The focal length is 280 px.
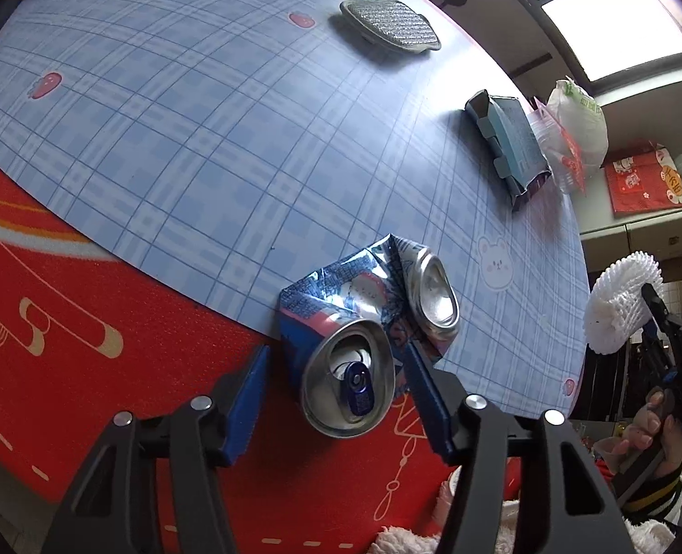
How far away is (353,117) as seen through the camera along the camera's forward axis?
17.0cm

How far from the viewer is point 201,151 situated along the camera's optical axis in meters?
0.120

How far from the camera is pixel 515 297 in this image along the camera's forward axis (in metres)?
0.244

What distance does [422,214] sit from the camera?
188 millimetres

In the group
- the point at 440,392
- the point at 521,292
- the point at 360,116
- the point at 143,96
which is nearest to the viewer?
the point at 440,392

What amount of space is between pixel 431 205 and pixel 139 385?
0.210 m

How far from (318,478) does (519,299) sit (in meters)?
0.247

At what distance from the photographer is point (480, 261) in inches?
8.55

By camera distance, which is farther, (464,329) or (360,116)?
(464,329)

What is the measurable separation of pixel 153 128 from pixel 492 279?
27.0cm

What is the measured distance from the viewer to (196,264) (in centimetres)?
11.4

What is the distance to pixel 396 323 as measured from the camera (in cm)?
15.0

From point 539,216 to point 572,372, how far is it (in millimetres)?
228

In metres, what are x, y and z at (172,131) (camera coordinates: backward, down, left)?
(-0.112, -0.076, 0.087)

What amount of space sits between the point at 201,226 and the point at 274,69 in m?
0.120

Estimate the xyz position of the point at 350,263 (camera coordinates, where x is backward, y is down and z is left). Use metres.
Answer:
(-0.148, -0.007, -0.005)

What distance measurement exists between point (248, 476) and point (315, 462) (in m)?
0.037

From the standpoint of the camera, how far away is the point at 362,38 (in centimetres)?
19.5

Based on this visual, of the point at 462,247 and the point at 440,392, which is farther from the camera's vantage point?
the point at 462,247

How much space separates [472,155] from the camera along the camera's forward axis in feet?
0.788

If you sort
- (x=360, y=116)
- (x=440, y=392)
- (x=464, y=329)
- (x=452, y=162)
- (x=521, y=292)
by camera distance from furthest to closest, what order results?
(x=521, y=292), (x=452, y=162), (x=464, y=329), (x=360, y=116), (x=440, y=392)

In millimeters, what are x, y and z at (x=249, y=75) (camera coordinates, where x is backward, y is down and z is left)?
(-136, -127, 57)

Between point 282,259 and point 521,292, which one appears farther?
point 521,292
